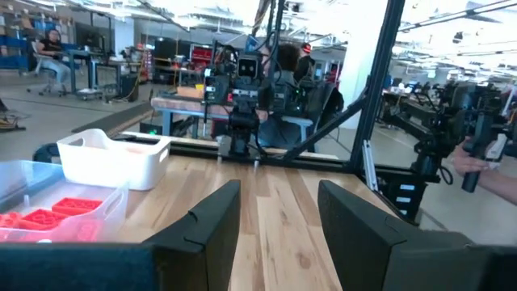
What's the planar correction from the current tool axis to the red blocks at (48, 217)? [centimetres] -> It's 31.0 cm to the left and 16.2 cm down.
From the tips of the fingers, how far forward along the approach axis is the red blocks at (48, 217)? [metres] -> About 0.213 m along the axis.
